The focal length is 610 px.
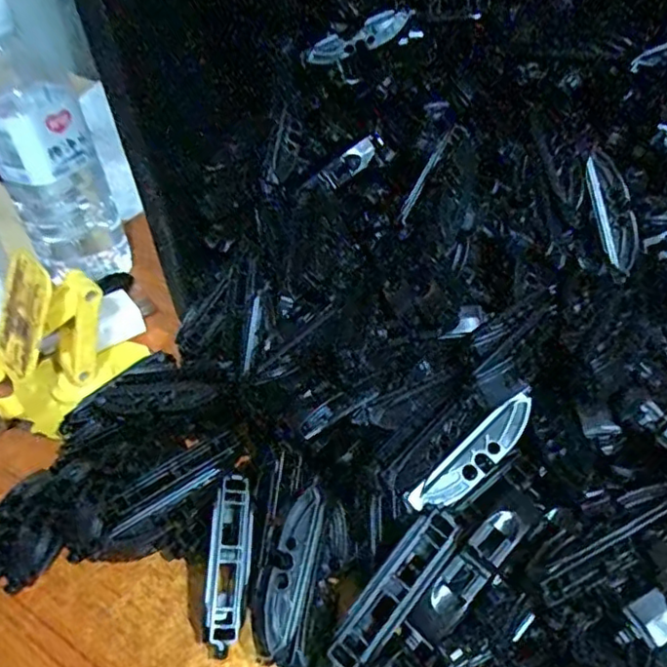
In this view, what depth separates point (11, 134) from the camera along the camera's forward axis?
0.415 meters

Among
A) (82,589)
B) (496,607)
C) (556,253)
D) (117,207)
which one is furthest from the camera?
(117,207)

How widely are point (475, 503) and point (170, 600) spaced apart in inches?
6.17

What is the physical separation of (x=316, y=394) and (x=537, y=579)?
0.465ft

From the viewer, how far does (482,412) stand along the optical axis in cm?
28.7

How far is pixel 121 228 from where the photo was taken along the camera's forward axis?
0.507 metres

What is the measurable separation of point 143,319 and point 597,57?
14.00 inches

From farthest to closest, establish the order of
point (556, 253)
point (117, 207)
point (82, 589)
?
point (117, 207), point (556, 253), point (82, 589)

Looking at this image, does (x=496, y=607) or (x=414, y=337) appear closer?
(x=496, y=607)

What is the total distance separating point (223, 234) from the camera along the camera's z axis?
1.322ft

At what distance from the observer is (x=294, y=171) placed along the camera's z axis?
0.428 meters

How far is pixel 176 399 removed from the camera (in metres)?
0.360

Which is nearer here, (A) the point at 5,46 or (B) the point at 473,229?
(B) the point at 473,229

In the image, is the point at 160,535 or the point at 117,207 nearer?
the point at 160,535

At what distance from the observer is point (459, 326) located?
1.095 feet

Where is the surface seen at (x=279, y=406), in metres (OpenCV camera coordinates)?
(-0.029, 0.039, 0.327)

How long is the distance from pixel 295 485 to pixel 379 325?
0.326 ft

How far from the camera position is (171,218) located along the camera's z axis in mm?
395

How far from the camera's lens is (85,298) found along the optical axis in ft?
1.248

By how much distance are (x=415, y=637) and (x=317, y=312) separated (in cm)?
17.6

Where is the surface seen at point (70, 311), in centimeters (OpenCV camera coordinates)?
(-16.3, -1.4, 38.0)

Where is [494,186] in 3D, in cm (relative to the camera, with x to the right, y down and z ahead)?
(9.7, -8.9, 37.0)

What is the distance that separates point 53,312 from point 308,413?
179mm
